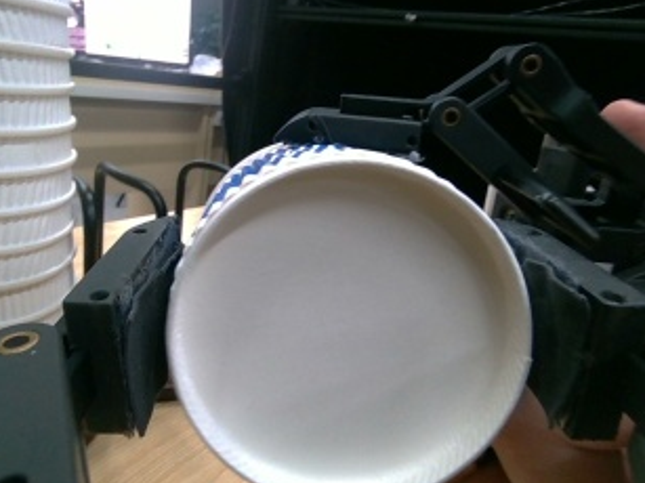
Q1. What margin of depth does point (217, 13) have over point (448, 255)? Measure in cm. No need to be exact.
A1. My estimate is 204 cm.

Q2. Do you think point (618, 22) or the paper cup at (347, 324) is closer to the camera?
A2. The paper cup at (347, 324).

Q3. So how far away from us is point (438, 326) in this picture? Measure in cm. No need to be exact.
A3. About 8 cm from the camera.

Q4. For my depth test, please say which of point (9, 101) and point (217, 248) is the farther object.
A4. Point (9, 101) is the more distant one.

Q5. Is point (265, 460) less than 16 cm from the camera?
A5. yes

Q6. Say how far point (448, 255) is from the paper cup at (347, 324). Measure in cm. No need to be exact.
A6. The distance is about 2 cm.

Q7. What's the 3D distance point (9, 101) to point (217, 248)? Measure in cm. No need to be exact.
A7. About 14 cm.

